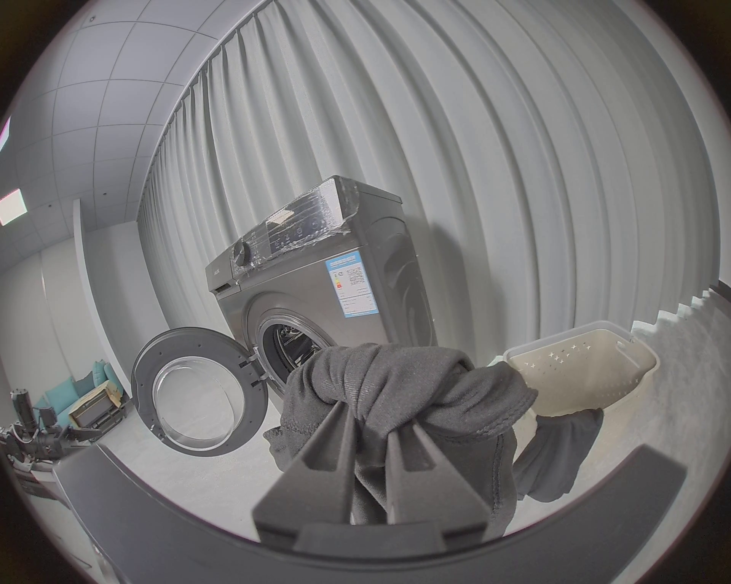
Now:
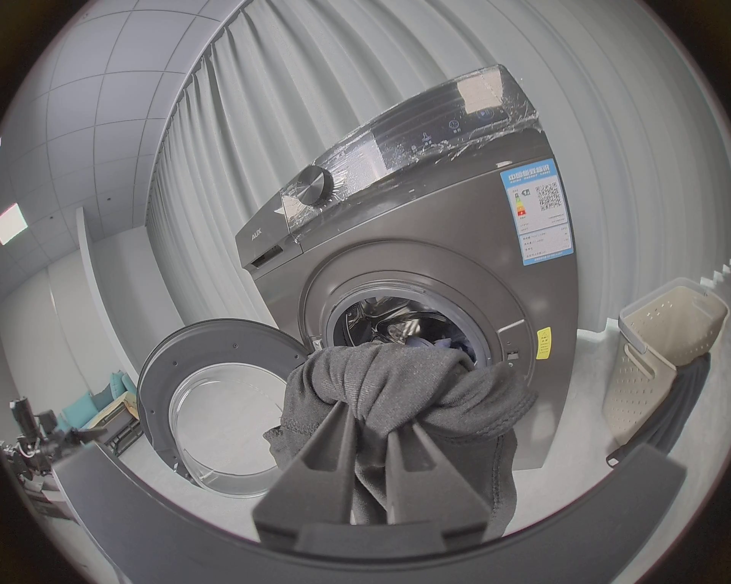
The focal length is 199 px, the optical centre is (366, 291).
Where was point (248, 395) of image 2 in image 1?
[206, 379]
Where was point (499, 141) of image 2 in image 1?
[323, 242]
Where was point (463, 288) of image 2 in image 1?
[320, 325]
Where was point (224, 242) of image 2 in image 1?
[206, 251]
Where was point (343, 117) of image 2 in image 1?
[304, 159]
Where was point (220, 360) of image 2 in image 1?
[189, 354]
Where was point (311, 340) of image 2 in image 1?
[253, 346]
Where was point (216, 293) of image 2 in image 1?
[197, 295]
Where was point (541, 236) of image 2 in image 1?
[353, 300]
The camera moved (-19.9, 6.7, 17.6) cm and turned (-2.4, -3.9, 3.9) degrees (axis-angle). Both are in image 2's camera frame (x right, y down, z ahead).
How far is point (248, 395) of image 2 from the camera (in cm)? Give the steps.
In image 1: (206, 379)
Lens distortion: too large to triangulate
Depth by eye ≈ 34.6 cm
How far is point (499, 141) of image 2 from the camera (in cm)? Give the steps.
In image 1: (323, 242)
Lens distortion: too large to triangulate
Depth by eye ≈ 15.6 cm
